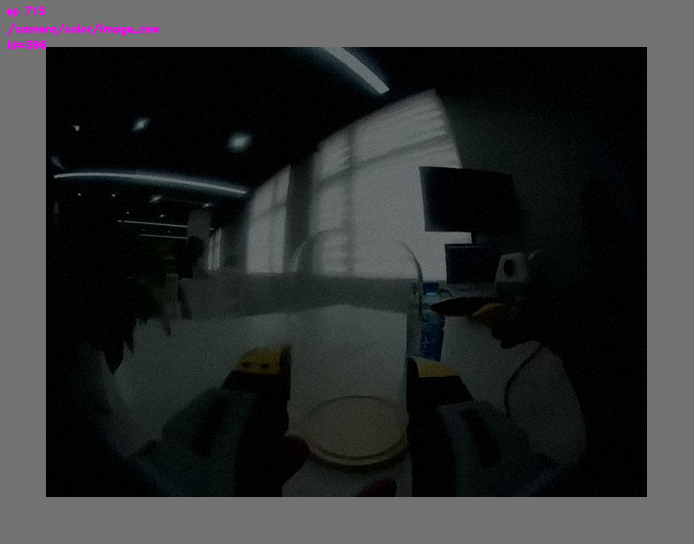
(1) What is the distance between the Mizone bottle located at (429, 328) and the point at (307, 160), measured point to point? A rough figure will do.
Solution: approx. 2.8 meters
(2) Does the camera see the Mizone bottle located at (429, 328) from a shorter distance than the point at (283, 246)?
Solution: yes
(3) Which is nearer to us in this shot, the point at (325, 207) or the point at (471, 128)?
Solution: the point at (471, 128)
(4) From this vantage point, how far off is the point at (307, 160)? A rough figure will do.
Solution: approx. 2.5 meters
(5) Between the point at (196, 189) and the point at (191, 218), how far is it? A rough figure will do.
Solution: approx. 0.9 meters
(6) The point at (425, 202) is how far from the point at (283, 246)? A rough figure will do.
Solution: approx. 2.2 meters
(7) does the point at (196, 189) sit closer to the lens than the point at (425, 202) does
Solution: no
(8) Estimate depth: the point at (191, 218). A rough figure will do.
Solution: approx. 3.5 meters
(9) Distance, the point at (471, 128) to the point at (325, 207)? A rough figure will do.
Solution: approx. 1.7 meters
